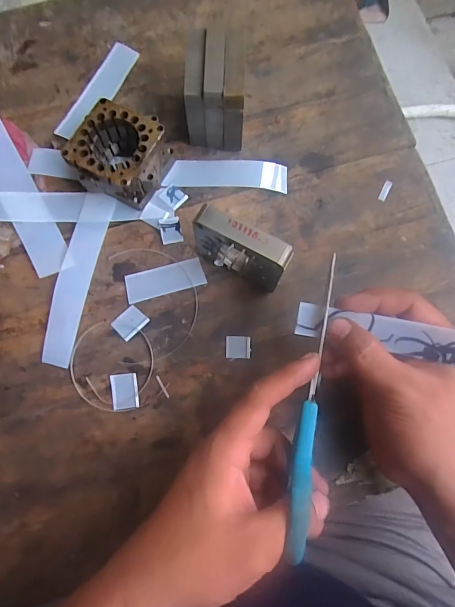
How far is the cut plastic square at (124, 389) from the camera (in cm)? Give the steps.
Opposite edges: (122, 373), (126, 409)
True span ≈ 3.0 cm
Span in the image = √((126 − 122)² + (409 − 373)²) = 36 px
Focal length ≈ 370 px
Distance from the camera = focal length × true span ÷ span in the image = 370 × 3.0 ÷ 36 = 30.8 cm
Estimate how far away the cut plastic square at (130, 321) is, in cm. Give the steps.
Opposite edges: (118, 334), (142, 312)
True span ≈ 2.8 cm
Span in the image = √((142 − 118)² + (334 − 312)²) = 33 px
Distance from the camera = focal length × true span ÷ span in the image = 370 × 2.8 ÷ 33 = 31.4 cm
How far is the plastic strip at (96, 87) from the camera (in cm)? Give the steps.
Opposite edges: (130, 48), (66, 139)
True span ≈ 11.1 cm
Span in the image = √((130 − 66)² + (139 − 48)²) = 111 px
Distance from the camera = focal length × true span ÷ span in the image = 370 × 11.1 ÷ 111 = 37.0 cm
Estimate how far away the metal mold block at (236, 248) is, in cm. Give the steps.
Opposite edges: (192, 221), (284, 270)
True span ≈ 8.1 cm
Span in the image = √((284 − 192)² + (270 − 221)²) = 104 px
Distance from the camera = focal length × true span ÷ span in the image = 370 × 8.1 ÷ 104 = 28.8 cm
